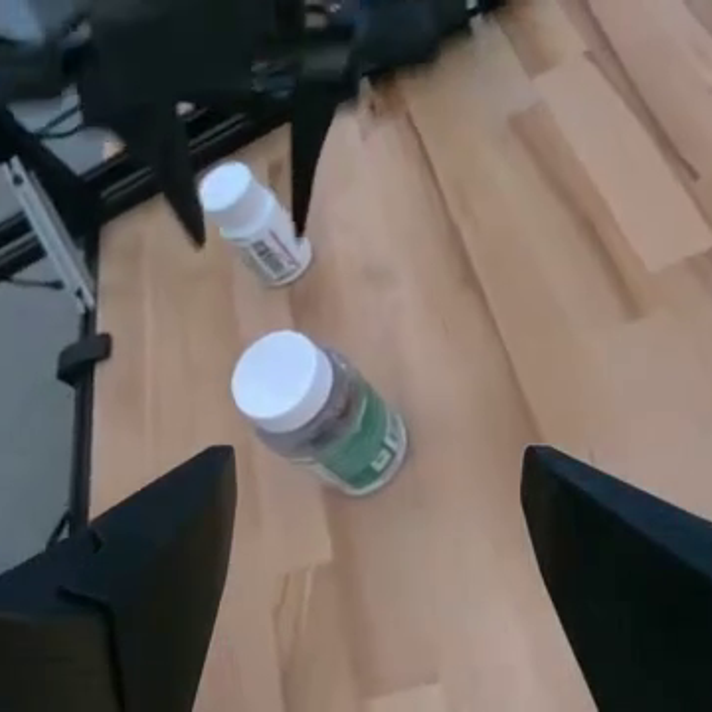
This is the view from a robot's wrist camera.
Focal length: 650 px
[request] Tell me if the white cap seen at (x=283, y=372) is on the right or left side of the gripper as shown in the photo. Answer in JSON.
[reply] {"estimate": "left"}
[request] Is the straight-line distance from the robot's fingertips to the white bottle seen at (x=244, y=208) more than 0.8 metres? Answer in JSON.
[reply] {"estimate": false}
